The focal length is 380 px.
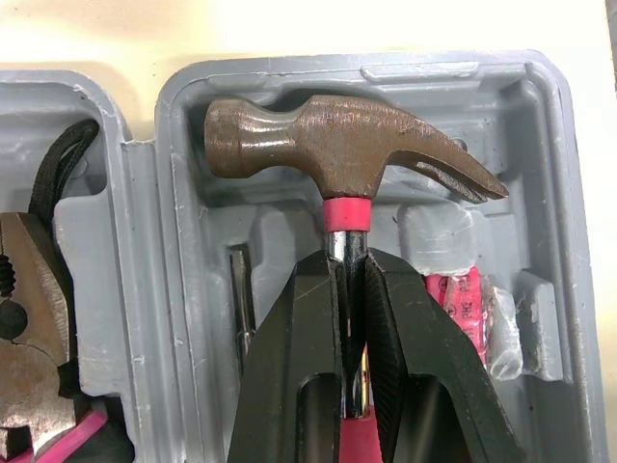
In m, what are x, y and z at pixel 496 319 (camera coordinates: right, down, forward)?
(0.055, 0.027, 0.112)

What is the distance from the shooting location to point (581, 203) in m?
0.111

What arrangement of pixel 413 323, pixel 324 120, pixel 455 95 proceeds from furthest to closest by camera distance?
pixel 455 95 > pixel 324 120 > pixel 413 323

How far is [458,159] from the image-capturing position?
9.7 cm

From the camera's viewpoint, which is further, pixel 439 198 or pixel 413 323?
pixel 439 198

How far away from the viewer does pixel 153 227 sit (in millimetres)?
99

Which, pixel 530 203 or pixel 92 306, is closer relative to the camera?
pixel 92 306

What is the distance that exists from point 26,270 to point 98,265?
1.7 cm

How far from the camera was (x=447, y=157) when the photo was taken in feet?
0.316

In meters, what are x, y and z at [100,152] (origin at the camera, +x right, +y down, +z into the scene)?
(-0.057, -0.021, 0.102)

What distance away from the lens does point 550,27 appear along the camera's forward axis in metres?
0.137

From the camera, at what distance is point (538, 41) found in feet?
0.446

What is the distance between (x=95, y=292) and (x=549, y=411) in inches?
5.53

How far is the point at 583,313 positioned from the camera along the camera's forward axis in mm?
111

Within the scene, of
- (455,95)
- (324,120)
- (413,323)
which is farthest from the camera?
(455,95)

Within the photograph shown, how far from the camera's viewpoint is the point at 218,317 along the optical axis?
0.335 feet

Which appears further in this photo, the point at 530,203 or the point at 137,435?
the point at 530,203

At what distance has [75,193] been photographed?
10.1 centimetres

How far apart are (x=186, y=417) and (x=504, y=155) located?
12.3 cm

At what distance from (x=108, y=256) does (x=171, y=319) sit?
0.077ft

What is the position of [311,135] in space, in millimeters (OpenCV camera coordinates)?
(1, -23, 93)

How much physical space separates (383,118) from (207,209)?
0.053 meters

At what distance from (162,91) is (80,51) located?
3.9 cm
